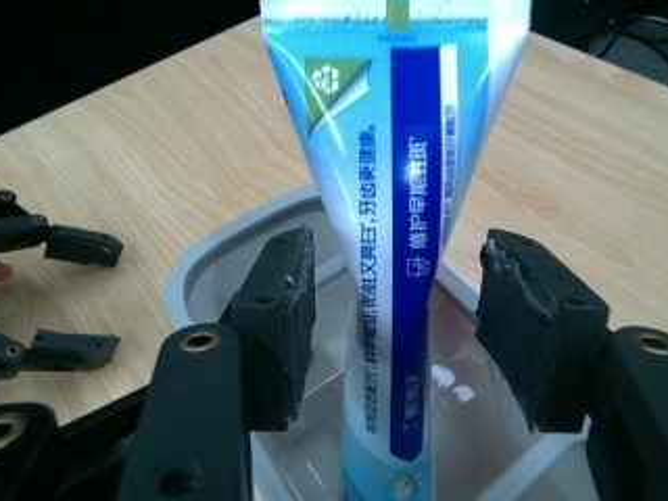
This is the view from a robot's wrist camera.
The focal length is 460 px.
camera-to-surface at (353, 441) distance ... 5 in
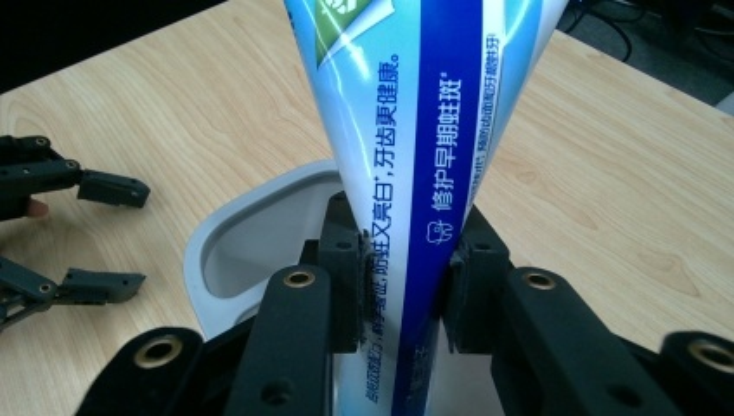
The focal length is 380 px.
camera-to-surface at (153, 292) distance ... 9 in
